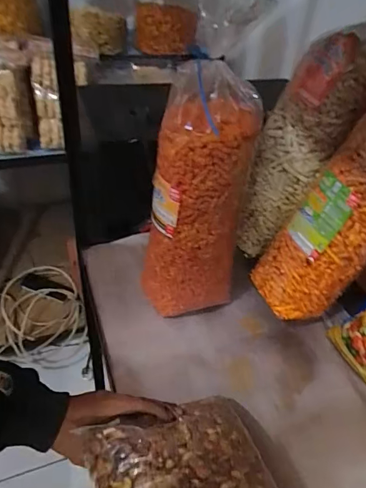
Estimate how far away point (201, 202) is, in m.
0.60
